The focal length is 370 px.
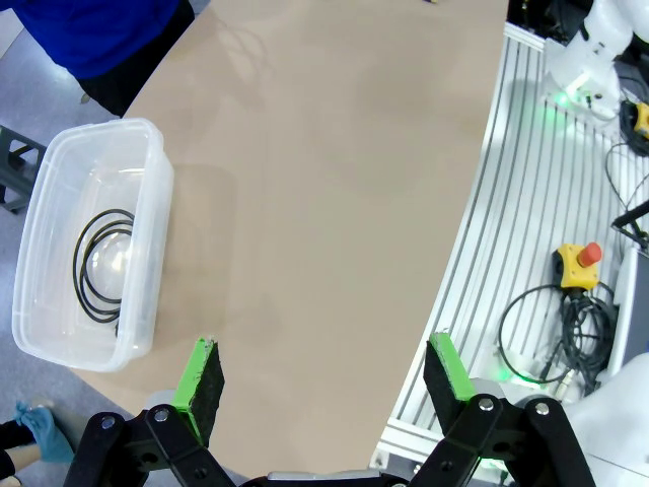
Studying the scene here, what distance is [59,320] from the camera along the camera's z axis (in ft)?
1.507

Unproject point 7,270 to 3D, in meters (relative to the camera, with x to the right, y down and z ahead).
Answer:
(-1.691, 0.103, 1.450)

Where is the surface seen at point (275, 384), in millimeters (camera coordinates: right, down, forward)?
(-62, 175, 462)

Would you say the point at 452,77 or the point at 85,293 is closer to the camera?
the point at 85,293

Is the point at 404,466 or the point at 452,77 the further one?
the point at 404,466

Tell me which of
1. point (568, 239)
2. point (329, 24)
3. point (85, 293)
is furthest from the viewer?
point (568, 239)

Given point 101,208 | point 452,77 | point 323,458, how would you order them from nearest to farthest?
1. point 323,458
2. point 101,208
3. point 452,77

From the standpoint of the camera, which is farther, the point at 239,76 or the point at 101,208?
the point at 239,76

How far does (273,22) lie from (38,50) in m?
2.575

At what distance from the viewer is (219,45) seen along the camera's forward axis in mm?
599

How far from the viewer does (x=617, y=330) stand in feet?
1.802

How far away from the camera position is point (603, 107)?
2.174ft

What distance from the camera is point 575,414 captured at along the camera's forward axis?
0.307 meters

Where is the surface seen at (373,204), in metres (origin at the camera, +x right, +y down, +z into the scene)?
(0.072, -0.066, 0.514)

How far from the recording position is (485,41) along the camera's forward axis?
0.585m

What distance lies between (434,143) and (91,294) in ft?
1.901

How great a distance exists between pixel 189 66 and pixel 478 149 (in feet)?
1.728

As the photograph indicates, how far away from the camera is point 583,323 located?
59.7 cm

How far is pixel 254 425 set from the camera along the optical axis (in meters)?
0.450

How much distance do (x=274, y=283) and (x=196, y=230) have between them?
0.141 meters

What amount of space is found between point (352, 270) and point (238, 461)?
1.012ft

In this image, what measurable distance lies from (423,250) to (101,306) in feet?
1.578

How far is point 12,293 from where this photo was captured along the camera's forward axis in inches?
55.95
